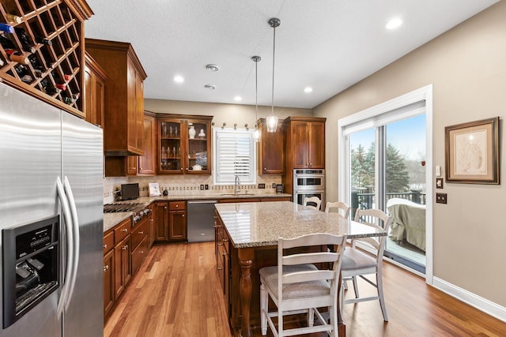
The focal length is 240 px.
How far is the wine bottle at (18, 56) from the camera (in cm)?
93.8
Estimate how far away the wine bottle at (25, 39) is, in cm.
105.0
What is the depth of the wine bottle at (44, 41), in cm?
114.1
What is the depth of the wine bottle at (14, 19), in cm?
91.4
